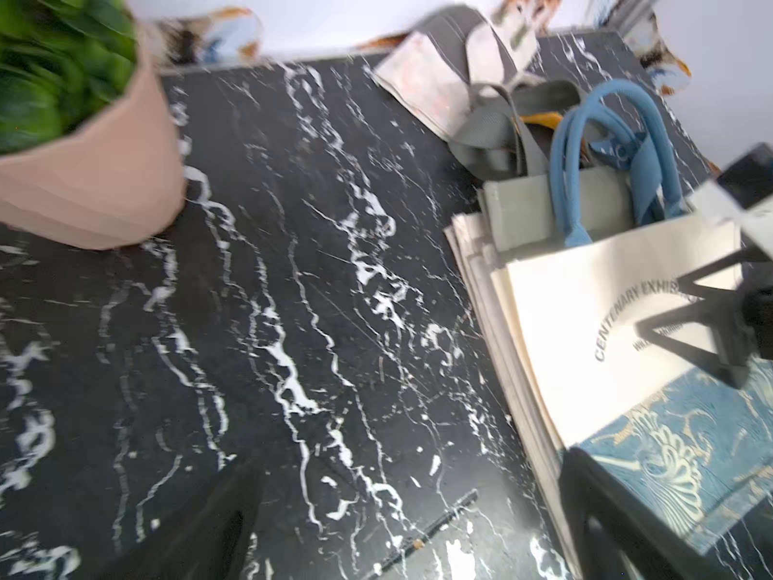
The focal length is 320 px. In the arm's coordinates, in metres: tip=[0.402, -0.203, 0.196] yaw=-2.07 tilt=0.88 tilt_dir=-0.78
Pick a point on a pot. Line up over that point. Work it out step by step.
Pot: pixel (85, 165)
Spot straight below the gripper: (343, 435)
Gap right in the image: about -0.152 m
Gap up in the image: about 0.129 m
Image right, in the arm's axes = (cos(yaw), sin(yaw)) = (cos(-2.07), sin(-2.07)) = (-0.479, -0.878)
Image up, in the arm's axes = (-sin(yaw), cos(yaw)) = (0.878, -0.479)
Move = gap right * image right + gap up * image up = -0.152 * (-0.479, -0.878) + 0.129 * (0.878, -0.479) = (0.186, 0.072) m
New position = tip + move = (0.402, -0.203) + (0.186, 0.072) = (0.588, -0.131) m
Distance to move = sqrt(0.186^2 + 0.072^2) = 0.199 m
Lined up before moving (within 0.02 m)? 0.199 >= 0.02, so no
